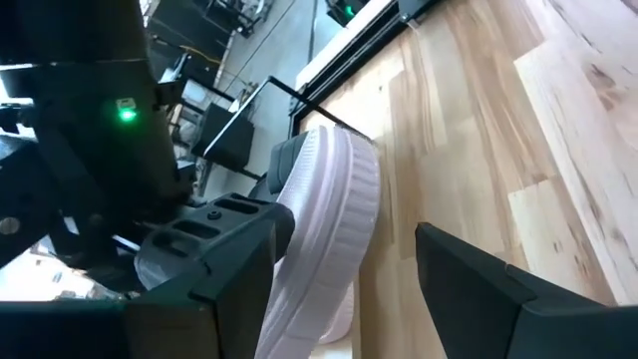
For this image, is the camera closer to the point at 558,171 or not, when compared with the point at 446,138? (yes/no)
yes
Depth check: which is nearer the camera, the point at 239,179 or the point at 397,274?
the point at 397,274
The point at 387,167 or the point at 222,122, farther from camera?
the point at 222,122
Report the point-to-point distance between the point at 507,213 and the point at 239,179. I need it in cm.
336.0 centimetres
